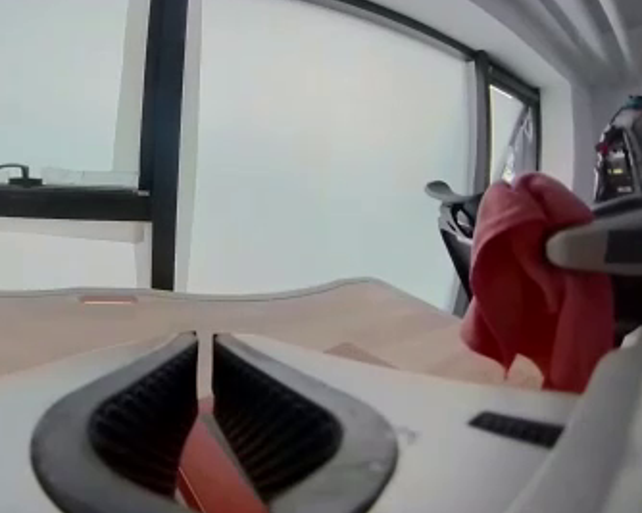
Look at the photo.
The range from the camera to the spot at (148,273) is 80.4 cm.
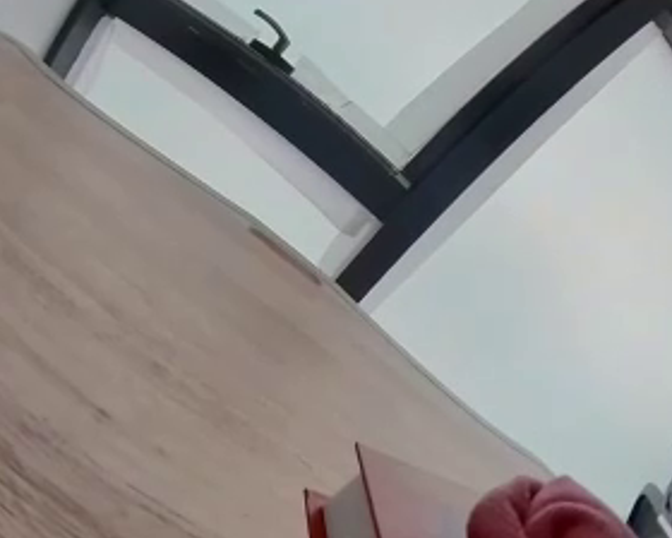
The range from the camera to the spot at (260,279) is 37.4 cm.
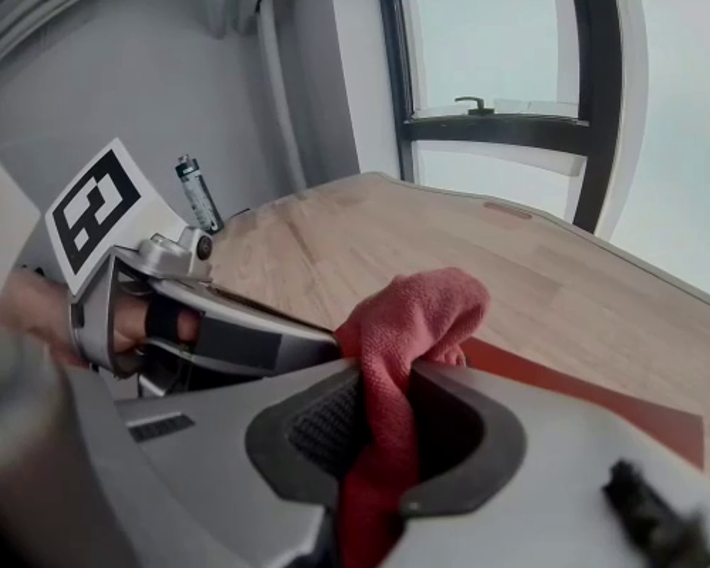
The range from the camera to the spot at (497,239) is 29.7 cm.
